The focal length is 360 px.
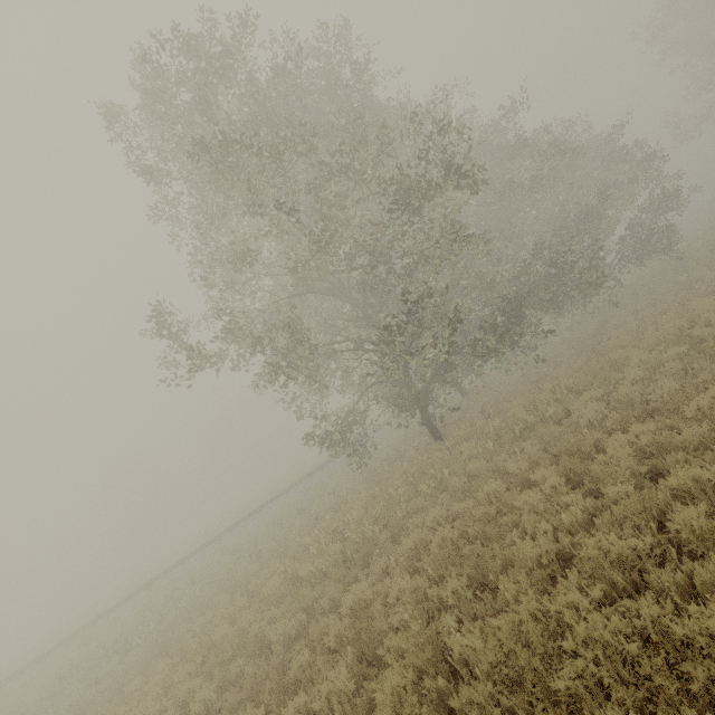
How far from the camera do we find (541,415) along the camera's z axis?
10.4 metres

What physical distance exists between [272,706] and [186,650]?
6480 mm

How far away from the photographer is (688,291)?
14.6 meters

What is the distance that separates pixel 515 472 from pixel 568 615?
15.2 feet

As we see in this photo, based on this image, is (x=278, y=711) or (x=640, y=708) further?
(x=278, y=711)

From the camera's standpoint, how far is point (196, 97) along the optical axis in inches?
413

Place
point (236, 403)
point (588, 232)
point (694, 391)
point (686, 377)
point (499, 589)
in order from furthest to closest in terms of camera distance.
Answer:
point (236, 403)
point (588, 232)
point (686, 377)
point (694, 391)
point (499, 589)

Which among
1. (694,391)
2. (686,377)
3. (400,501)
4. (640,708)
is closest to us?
(640,708)

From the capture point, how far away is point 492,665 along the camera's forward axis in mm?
4383

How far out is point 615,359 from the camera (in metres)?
11.9

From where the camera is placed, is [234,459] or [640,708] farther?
[234,459]

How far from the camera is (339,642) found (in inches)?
250

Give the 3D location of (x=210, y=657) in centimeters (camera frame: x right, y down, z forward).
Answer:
(-349, 712, 848)

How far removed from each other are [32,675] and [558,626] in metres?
29.3

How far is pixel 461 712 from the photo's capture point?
13.9 feet

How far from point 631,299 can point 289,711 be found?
23.7m

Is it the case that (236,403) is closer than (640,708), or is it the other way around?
(640,708)

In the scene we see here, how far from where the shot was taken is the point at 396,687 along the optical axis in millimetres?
4523
